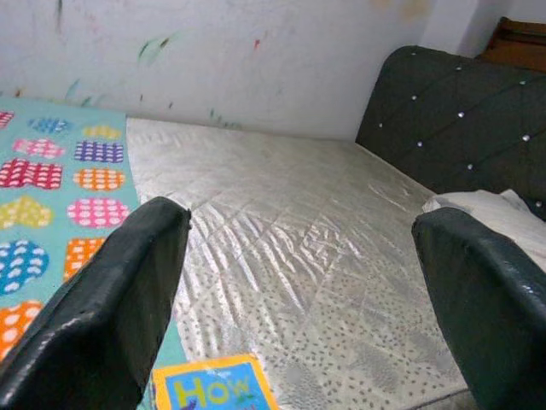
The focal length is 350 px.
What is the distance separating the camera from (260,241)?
827 millimetres

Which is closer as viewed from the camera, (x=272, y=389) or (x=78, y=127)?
(x=272, y=389)

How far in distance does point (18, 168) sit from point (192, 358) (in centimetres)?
64.8

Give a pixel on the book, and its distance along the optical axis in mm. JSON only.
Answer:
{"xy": [213, 389], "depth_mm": 475}

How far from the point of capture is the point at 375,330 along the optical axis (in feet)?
2.198

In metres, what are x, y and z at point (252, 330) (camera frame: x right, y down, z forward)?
(-0.034, 0.222, 0.591)

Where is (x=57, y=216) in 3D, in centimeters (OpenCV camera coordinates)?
(-44.3, 3.2, 71.1)

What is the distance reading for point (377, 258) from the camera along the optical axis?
0.898 metres

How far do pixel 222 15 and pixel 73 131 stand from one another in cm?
69.5

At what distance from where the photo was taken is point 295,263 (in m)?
0.790

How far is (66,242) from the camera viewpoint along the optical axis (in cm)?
65.6

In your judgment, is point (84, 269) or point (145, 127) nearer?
point (84, 269)

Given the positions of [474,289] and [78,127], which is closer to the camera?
[474,289]

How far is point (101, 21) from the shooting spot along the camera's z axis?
1.175 meters

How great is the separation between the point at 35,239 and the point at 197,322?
0.347 m

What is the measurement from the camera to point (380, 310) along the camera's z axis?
2.381ft

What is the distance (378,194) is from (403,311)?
61.9cm

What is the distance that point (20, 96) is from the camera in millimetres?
1182
